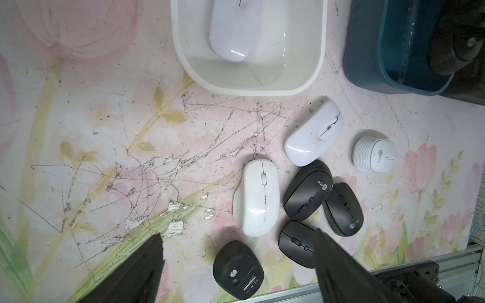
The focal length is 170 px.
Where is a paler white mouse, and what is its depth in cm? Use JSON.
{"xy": [235, 22], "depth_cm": 20.1}
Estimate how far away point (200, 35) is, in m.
0.213
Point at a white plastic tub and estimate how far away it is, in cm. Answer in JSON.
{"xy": [280, 68], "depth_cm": 24.8}
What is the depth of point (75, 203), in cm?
20.1
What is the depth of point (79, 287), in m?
0.212
